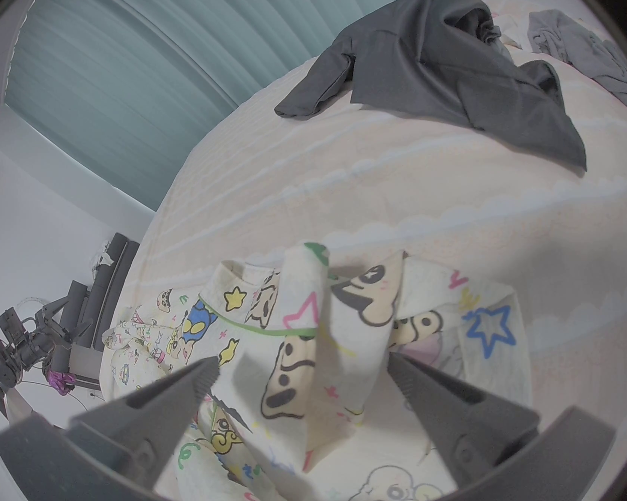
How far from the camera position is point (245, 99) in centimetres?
108.2

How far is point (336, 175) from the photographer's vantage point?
0.603 ft

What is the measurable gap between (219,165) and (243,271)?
400 millimetres

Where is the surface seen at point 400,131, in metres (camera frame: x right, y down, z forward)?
(0.087, -0.117, 0.169)

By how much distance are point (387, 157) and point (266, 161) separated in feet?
0.654

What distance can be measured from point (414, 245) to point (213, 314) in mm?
162

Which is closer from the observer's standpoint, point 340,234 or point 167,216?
point 340,234

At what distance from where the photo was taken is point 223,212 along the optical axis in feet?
0.933

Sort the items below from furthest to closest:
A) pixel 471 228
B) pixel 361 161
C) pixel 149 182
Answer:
pixel 149 182, pixel 361 161, pixel 471 228

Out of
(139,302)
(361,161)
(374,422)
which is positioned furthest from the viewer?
(139,302)

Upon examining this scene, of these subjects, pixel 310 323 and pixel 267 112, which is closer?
pixel 310 323

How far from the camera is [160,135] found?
1.172m

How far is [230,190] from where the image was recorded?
310 mm

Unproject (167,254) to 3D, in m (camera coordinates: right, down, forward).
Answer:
(-0.314, 0.005, 0.353)

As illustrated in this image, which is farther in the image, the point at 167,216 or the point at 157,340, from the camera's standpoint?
the point at 167,216

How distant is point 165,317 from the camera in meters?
0.222

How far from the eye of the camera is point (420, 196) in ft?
0.420

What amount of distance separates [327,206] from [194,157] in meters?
0.996

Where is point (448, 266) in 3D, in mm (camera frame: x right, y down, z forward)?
(77, 8, 99)

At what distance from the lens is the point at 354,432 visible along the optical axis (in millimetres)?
79

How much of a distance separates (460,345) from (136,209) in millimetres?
2694

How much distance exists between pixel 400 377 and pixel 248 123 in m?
0.687

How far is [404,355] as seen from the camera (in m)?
0.081
